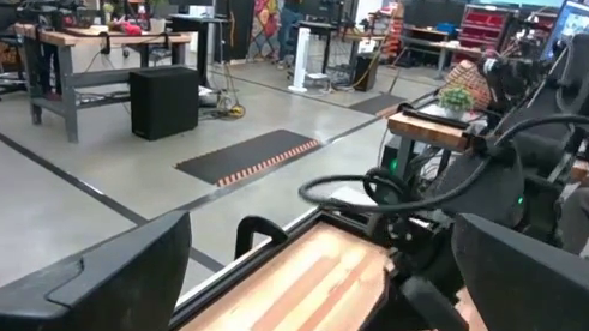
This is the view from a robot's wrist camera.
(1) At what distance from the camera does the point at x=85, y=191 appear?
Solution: approx. 2.53 m
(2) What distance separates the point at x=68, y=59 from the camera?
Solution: approx. 3.00 m
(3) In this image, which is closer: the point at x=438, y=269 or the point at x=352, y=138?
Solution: the point at x=438, y=269
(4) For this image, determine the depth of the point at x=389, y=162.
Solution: approx. 2.37 m
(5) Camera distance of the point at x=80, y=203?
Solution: approx. 2.39 m
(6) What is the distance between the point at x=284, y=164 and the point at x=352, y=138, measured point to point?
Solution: approx. 1.13 m
